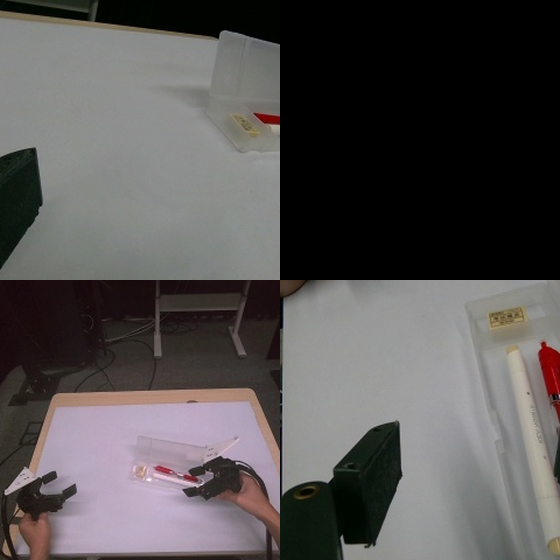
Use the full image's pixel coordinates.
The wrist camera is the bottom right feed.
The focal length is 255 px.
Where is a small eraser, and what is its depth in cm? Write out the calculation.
Pixel: (506, 317)
Opposite edges: (489, 321), (525, 314)
Size in pixels = √((525 - 489)² + (321 - 314)²) = 37 px
Physical size ≈ 3.0 cm
Distance from the camera = focal length × physical size / size in pixels = 255 × 3.0 / 37 = 20.7 cm
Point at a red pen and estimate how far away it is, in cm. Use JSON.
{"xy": [555, 379], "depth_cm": 17.8}
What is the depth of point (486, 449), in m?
0.176
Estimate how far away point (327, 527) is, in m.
0.054
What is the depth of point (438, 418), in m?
0.197
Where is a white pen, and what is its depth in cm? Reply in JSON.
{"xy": [536, 455], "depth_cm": 15.4}
